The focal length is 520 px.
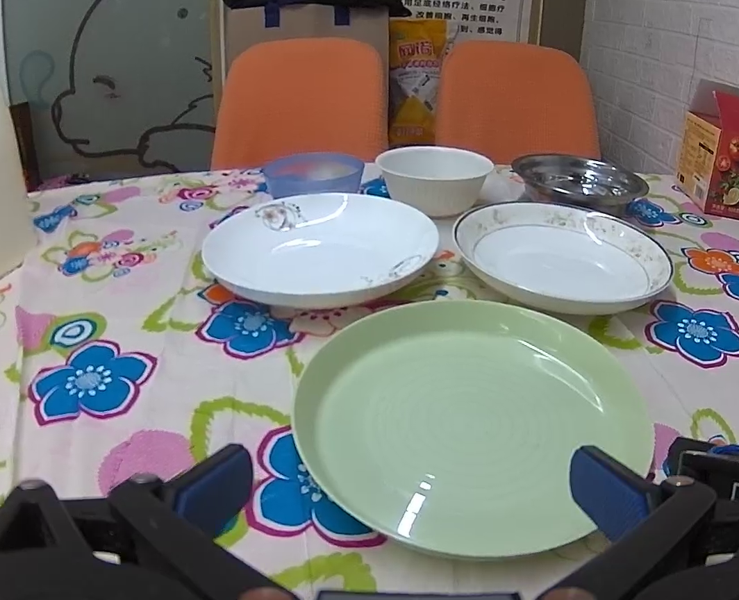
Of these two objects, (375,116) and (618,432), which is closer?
(618,432)

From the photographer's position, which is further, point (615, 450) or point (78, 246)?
point (78, 246)

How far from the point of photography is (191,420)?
0.847 ft

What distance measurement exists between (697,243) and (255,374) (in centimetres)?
44.0

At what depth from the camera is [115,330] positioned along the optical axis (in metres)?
0.33

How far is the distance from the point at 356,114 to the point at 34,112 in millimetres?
1254

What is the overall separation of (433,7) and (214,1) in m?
0.62

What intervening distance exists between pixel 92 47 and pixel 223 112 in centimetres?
81.0

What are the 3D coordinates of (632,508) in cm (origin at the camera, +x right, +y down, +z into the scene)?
(5.7, 4.6, 9.6)

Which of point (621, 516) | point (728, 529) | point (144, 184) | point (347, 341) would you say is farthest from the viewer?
point (144, 184)

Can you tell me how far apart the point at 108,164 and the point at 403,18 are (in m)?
1.04

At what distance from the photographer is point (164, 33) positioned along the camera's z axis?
1.34 meters

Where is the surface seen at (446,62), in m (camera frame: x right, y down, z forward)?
(0.150, -0.500, 0.996)

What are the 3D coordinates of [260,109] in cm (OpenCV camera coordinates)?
(-22.5, -38.6, 98.7)

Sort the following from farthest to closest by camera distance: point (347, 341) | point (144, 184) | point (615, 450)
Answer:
point (144, 184) > point (347, 341) > point (615, 450)

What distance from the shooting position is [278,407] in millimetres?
268

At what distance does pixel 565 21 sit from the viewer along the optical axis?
4.249ft

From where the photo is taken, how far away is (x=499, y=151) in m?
1.03

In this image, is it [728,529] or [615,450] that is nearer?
[728,529]

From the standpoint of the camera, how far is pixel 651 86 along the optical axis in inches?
38.50

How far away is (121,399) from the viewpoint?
27.2 centimetres

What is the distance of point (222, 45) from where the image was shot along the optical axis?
4.170ft
